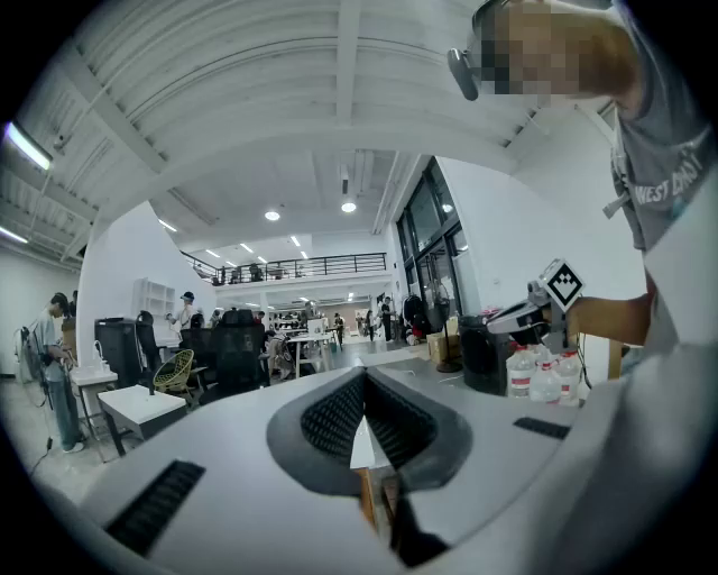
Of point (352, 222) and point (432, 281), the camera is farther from point (352, 222).
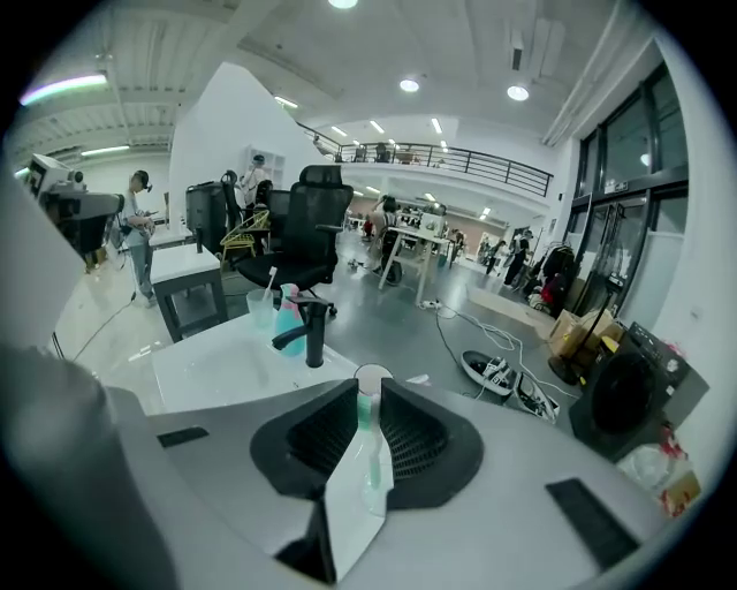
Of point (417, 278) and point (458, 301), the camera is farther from point (417, 278).
